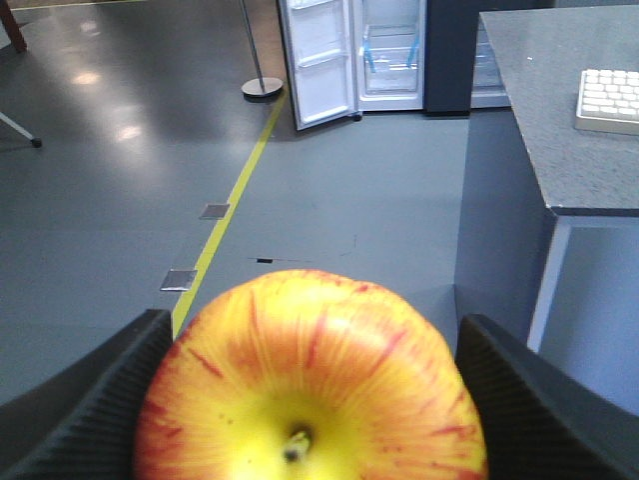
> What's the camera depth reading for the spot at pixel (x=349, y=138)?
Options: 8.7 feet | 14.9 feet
8.7 feet
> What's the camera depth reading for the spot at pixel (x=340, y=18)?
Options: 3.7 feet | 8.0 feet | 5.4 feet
8.0 feet
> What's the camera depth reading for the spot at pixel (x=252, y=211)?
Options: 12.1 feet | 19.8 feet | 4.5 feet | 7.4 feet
7.4 feet
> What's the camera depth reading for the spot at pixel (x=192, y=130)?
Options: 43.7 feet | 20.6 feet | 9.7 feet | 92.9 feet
9.7 feet
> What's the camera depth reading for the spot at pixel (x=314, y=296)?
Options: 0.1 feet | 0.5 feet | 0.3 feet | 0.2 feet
0.3 feet
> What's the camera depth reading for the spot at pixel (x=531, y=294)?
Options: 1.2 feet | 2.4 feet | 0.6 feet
2.4 feet
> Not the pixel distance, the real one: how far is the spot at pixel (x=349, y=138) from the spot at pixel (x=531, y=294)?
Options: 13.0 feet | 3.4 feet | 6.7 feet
6.7 feet
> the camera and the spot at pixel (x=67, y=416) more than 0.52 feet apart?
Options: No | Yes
No
